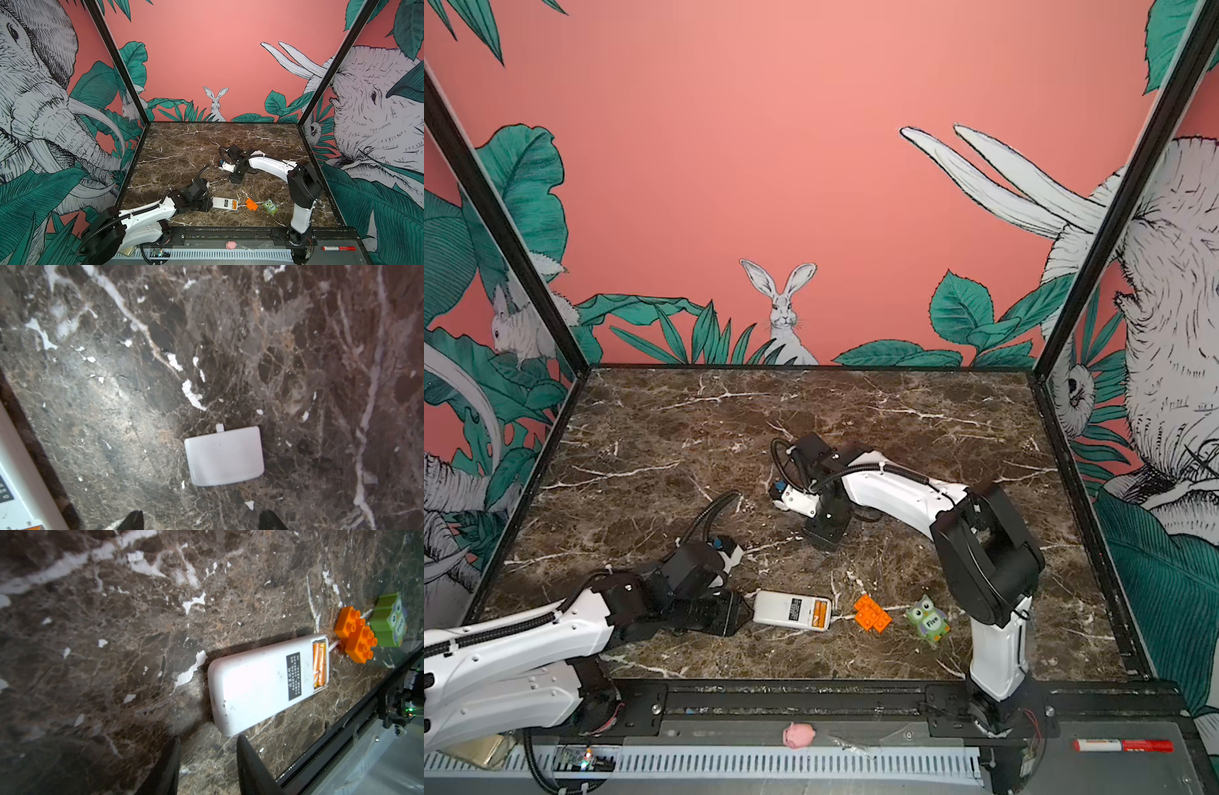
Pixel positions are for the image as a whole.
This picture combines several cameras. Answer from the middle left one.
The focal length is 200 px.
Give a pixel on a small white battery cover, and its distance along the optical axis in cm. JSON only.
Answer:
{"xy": [225, 455], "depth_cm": 12.6}

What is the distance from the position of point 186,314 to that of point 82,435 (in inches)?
3.88

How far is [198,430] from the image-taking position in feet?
0.418

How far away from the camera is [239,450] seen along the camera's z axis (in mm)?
125

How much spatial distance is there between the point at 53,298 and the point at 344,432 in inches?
7.47

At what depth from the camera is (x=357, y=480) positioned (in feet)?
0.459

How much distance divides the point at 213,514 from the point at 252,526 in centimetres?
3.1

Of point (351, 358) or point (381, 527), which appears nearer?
point (351, 358)

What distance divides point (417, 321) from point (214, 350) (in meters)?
0.113

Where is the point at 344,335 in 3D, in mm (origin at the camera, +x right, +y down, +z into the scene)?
(75, -32, 119)

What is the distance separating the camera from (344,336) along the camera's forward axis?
11.9cm

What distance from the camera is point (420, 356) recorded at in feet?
0.404

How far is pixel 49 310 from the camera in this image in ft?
0.354

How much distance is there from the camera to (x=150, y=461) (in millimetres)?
130

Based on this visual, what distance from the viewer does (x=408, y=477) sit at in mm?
141

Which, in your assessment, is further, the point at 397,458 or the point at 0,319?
the point at 397,458

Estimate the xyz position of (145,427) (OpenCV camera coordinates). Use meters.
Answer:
(-0.043, 0.019, 0.125)
